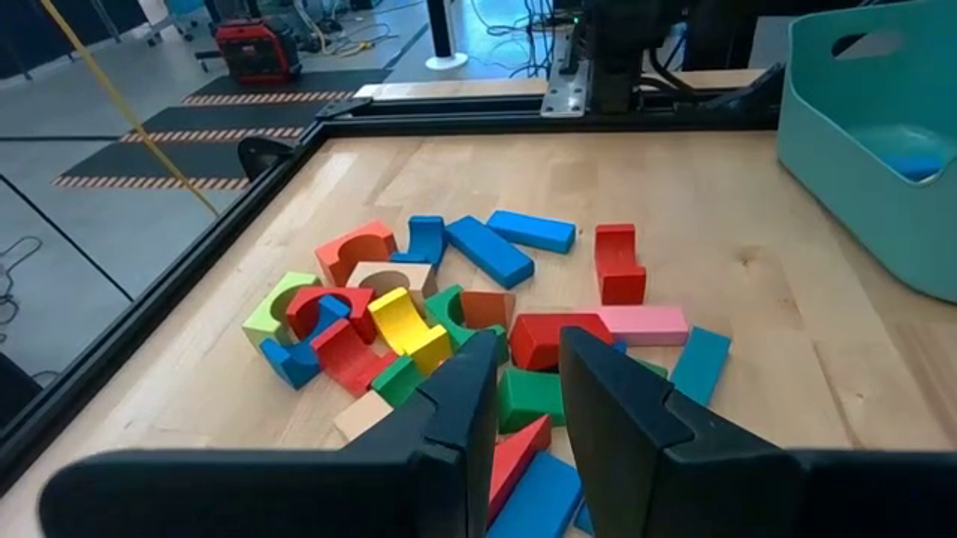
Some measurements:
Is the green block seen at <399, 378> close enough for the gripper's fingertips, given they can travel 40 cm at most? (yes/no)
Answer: yes
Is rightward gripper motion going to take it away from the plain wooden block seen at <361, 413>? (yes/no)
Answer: yes
